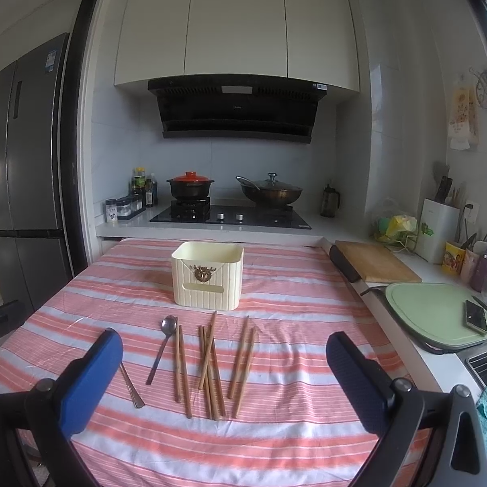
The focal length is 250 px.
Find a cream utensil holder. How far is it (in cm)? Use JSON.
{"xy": [206, 270], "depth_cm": 54.0}
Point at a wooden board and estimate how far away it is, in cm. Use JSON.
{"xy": [376, 264], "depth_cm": 65.8}
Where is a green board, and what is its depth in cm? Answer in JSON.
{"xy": [432, 310], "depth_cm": 42.5}
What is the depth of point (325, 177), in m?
1.410
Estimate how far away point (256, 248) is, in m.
0.960
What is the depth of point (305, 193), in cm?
145.9
